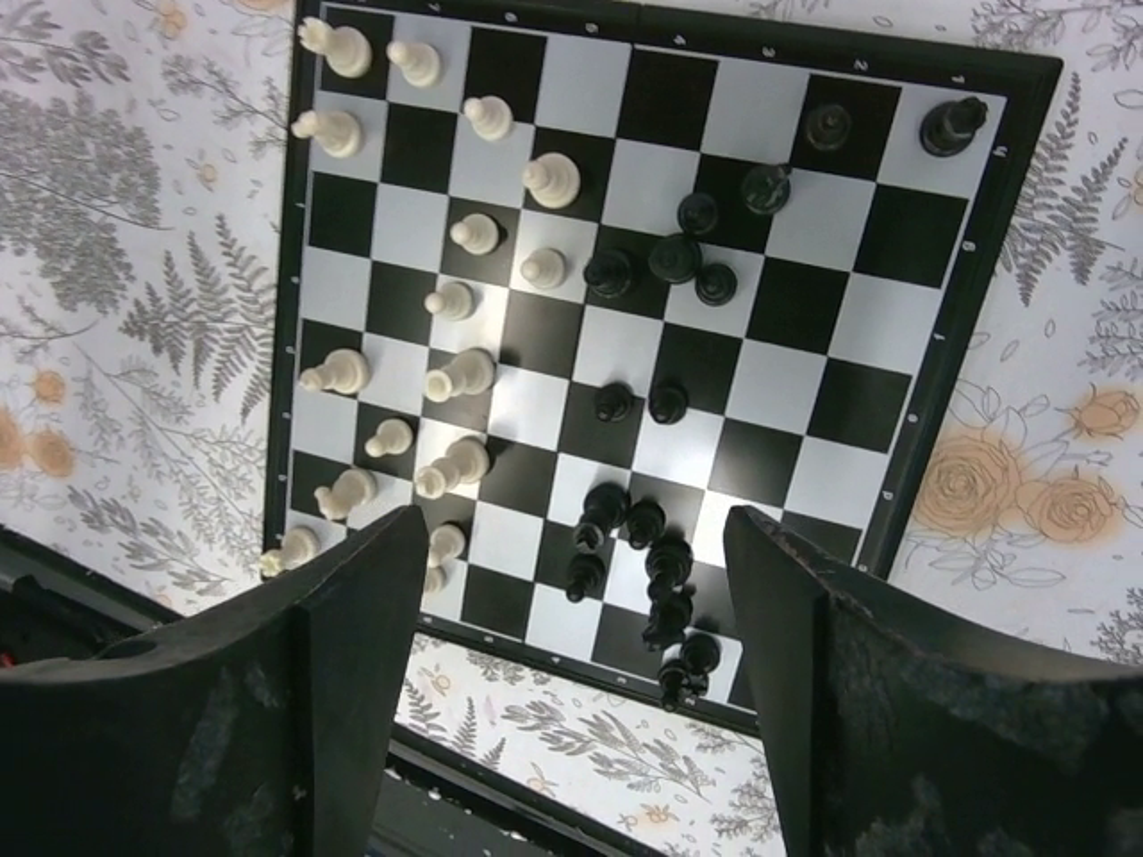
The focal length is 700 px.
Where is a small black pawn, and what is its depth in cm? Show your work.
Pixel: (827, 124)
Edge pixels: (828, 104), (828, 150)
Size in the image = 150 − 104 = 46 px
Real size ≈ 1.5 cm
Distance = focal length × real size / size in the image = 700 × 1.5 / 46 = 22.8 cm
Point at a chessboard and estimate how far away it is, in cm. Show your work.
Pixel: (815, 375)
Edge pixels: (279, 313), (947, 400)
Size in the image = √((947 − 279)² + (400 − 313)²) = 674 px
Real size ≈ 28.0 cm
Distance = focal length × real size / size in the image = 700 × 28.0 / 674 = 29.1 cm
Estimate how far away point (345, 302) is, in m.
0.305
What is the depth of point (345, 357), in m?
0.304
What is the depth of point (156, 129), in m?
0.326
